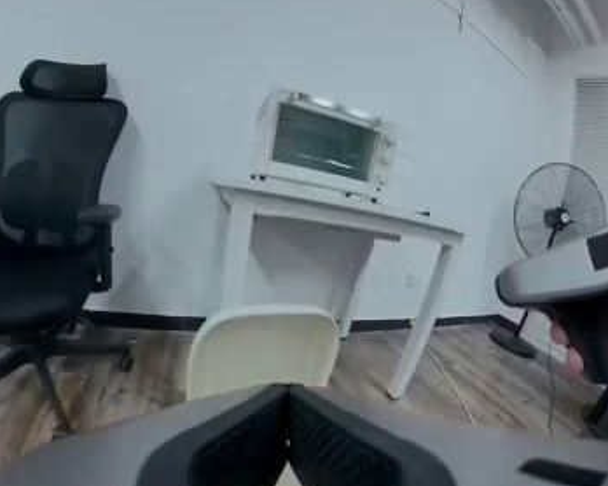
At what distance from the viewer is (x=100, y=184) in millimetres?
764

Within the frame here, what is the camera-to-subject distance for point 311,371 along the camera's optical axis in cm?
33.7

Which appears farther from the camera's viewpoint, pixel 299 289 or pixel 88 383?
pixel 299 289

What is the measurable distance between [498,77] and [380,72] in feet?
3.726

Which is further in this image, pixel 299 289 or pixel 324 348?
pixel 299 289

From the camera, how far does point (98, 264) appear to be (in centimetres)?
64.6

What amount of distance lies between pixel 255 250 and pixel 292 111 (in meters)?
0.678

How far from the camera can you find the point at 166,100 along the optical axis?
0.901 m

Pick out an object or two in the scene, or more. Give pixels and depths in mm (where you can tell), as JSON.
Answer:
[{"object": "black office chair", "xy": [32, 233]}, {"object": "white table", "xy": [339, 224]}, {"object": "toaster oven", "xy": [324, 138], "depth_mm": 730}, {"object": "raised lid", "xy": [262, 347], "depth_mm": 287}]

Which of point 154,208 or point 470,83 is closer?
point 154,208

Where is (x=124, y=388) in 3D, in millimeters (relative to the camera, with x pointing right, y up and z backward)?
(-622, -512, -721)

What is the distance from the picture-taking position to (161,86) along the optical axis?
878 mm

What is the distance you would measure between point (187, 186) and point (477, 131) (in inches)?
70.62

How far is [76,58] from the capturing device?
70.6 centimetres

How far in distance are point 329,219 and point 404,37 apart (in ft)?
4.192

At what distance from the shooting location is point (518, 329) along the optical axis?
71.71 inches

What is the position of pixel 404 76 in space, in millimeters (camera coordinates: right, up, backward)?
(546, 892, -1253)

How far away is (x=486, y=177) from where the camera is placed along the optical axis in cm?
166.7
